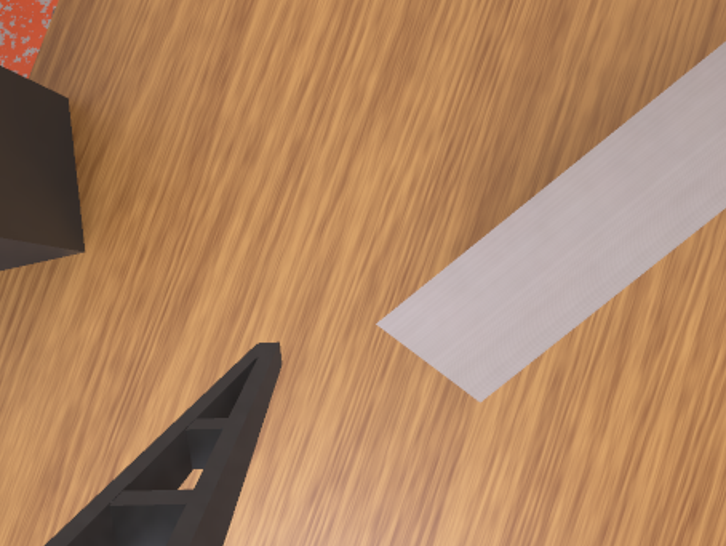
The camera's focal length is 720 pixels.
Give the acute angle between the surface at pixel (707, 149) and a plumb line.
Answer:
27 degrees
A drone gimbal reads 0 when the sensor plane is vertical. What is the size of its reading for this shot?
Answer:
74 degrees
